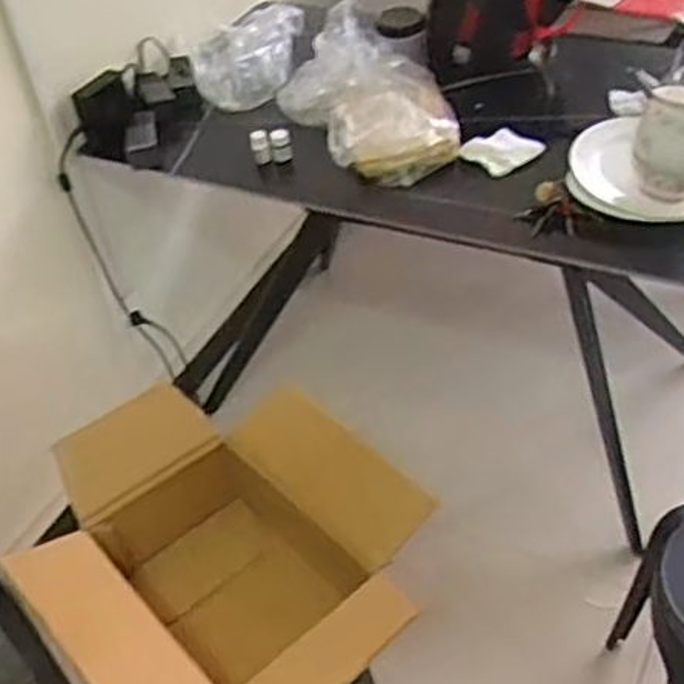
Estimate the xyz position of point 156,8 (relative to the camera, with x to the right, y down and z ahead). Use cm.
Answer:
(-39.0, -70.1, 193.7)

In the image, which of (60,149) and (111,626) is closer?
(111,626)

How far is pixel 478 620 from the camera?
1.591 m

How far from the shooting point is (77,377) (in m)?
1.800

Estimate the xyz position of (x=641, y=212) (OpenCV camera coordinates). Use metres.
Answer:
(0.434, -0.187, 1.304)

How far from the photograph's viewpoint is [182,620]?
128.9cm

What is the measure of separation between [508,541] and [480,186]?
0.649m

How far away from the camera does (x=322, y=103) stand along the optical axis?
166.0 centimetres

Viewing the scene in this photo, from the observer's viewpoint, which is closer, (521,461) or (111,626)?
(111,626)

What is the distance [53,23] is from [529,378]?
1158 millimetres

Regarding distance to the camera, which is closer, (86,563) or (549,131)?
(86,563)

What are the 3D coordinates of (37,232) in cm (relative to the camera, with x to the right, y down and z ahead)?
(-55.2, -19.8, 168.1)

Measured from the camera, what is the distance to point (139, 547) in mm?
1286

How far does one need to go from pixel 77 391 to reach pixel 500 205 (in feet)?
2.940

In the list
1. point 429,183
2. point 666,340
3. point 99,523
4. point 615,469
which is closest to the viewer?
point 99,523

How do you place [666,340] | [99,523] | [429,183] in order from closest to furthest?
[99,523]
[429,183]
[666,340]

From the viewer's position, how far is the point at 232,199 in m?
1.909

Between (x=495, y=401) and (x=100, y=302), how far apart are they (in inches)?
31.12

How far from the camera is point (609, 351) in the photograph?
1.878 m

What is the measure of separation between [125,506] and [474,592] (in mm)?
670

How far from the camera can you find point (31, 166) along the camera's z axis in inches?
64.11

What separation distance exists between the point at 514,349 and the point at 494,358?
42 millimetres

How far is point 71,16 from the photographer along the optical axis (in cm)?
183.3
